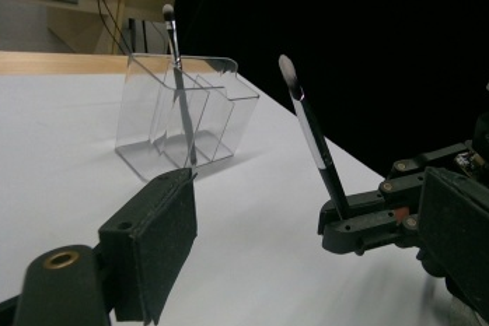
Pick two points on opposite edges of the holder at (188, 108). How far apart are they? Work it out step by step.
Actual size ≈ 13.0 cm
Edges: (119, 115), (247, 121)
Size in pixels = √((247 − 119)² + (121 − 115)²) = 128 px
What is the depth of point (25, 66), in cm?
37.3
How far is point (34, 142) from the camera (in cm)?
26.8
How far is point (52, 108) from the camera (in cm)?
31.2
